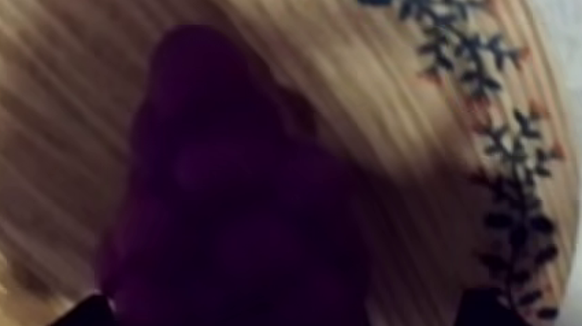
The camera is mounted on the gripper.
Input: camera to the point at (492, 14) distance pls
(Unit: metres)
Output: ~0.100 m
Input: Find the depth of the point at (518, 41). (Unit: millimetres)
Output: ~103 mm
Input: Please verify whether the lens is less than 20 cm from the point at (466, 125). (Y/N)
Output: Y
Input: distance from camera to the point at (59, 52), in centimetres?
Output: ~11.7 cm
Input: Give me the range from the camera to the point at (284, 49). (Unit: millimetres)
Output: ~111 mm
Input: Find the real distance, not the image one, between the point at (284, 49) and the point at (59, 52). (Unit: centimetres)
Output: ~5.4 cm
